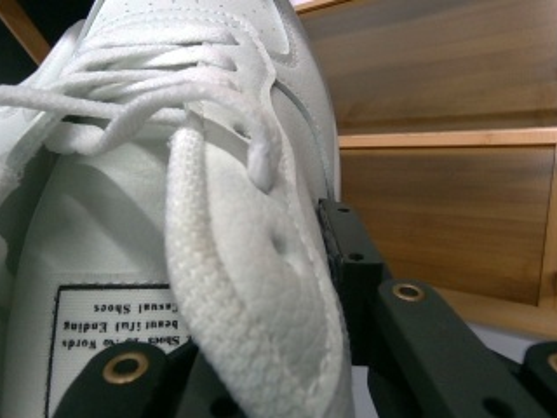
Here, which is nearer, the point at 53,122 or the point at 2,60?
the point at 53,122

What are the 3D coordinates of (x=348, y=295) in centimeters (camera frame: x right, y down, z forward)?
(1.5, 1.8, 7.9)

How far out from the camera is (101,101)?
0.095 m

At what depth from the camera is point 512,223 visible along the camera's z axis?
1.093 feet

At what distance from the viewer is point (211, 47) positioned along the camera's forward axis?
0.365 ft

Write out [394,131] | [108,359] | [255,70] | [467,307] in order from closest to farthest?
[108,359] < [255,70] < [394,131] < [467,307]

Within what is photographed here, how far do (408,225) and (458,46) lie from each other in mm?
191

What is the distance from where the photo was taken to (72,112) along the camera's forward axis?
0.088 metres

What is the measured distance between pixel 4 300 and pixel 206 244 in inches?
2.52

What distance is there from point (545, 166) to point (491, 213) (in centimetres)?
7.4

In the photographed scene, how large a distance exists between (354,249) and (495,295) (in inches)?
10.52

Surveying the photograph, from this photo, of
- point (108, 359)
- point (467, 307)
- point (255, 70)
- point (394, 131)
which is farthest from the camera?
point (467, 307)

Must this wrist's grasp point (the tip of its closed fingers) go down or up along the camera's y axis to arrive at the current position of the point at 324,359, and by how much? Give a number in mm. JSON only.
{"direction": "down", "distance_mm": 18}

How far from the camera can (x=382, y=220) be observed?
0.395m

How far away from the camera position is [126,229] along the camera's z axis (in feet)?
0.293

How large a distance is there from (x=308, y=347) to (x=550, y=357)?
0.037 meters

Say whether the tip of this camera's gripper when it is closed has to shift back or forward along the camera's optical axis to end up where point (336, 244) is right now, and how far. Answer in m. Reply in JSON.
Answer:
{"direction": "back", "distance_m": 0.026}

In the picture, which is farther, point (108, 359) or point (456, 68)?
point (456, 68)

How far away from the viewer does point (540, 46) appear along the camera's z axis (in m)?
0.191

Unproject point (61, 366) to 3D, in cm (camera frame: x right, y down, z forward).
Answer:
(-4.7, 3.4, 8.1)

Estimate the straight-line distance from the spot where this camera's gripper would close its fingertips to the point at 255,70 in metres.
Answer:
0.051

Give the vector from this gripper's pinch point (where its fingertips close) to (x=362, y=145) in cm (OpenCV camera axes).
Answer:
(10.3, -8.9, 38.4)

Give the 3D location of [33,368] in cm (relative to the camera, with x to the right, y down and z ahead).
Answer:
(-5.4, 3.5, 8.2)

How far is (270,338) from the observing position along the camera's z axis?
5.8 centimetres

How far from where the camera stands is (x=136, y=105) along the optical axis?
0.088 meters

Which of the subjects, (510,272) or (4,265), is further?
(510,272)

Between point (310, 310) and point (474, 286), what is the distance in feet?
0.951
